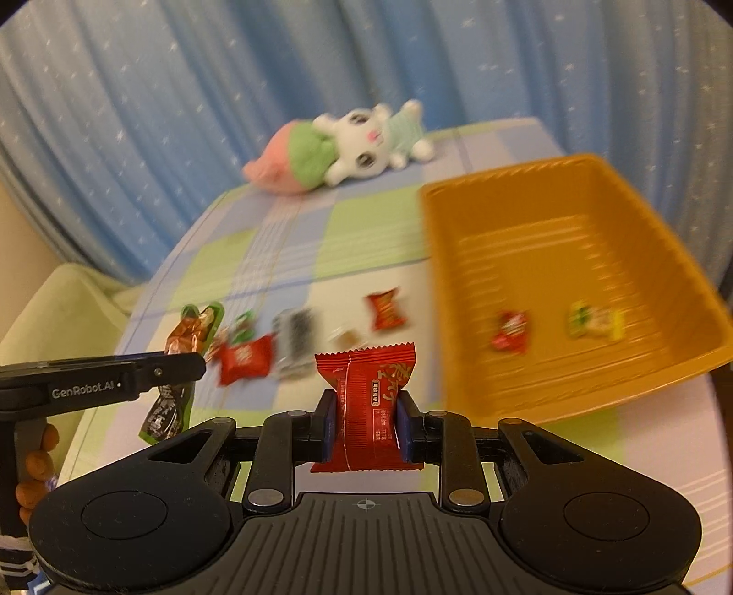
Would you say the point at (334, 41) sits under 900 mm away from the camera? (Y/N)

Y.

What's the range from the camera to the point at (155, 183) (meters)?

0.874 m.

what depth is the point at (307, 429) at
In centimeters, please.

9.6 cm.

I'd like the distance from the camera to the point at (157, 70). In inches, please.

23.4 in.

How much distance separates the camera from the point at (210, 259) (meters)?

0.583 m.

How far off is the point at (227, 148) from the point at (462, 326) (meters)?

0.820 m.

